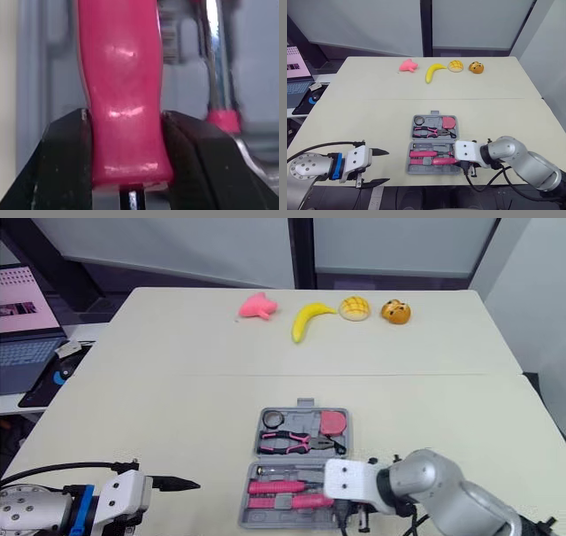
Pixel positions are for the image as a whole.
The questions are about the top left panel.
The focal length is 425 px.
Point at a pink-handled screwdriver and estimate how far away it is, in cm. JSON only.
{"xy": [119, 33], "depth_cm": 9.8}
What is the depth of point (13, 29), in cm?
17.0
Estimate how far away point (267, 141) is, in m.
0.155
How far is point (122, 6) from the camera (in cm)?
10.0
